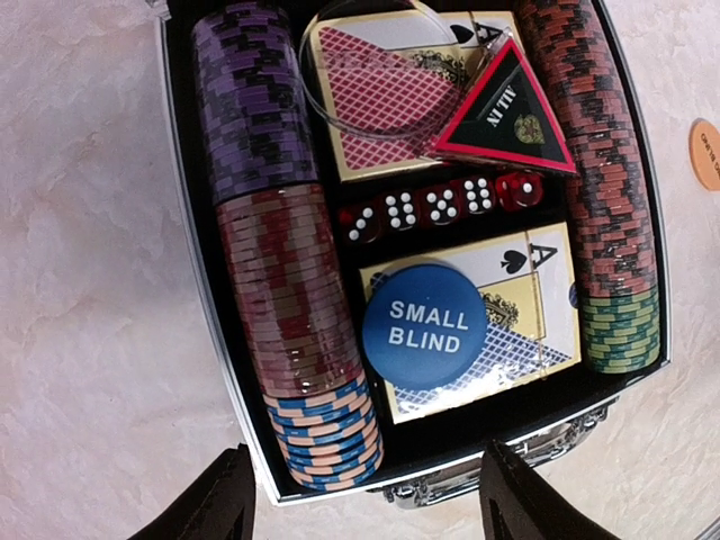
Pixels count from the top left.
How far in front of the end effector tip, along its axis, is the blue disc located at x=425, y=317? 5.9 centimetres ahead.
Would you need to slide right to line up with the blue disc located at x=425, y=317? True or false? True.
